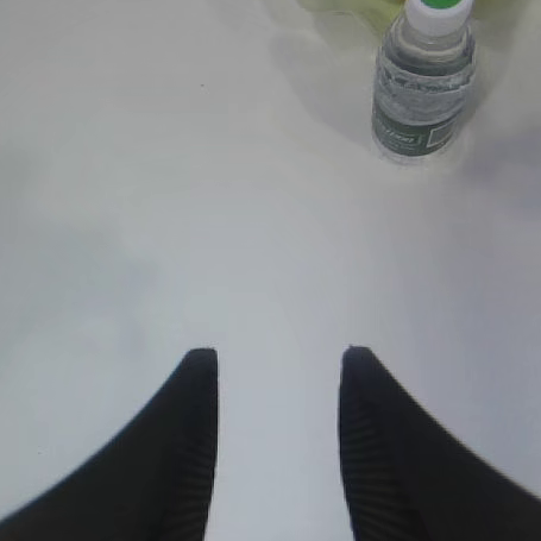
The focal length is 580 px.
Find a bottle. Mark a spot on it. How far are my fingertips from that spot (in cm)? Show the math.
Where the fingertips would meet: at (277, 391), depth ≈ 12.0 cm
Bottle: at (426, 56), depth ≈ 31.2 cm
Forward = object depth − fingertip depth = 31.2 − 12.0 = 19.2 cm
Right of the fingertips ≈ 8.3 cm
Down from the fingertips ≈ -12.8 cm
Total distance = √(forward² + right² + down²) = √(19.2² + 8.3² + (-12.8)²) = 24.5 cm
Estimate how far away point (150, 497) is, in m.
0.069
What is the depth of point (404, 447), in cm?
8.1
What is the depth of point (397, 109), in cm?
36.2
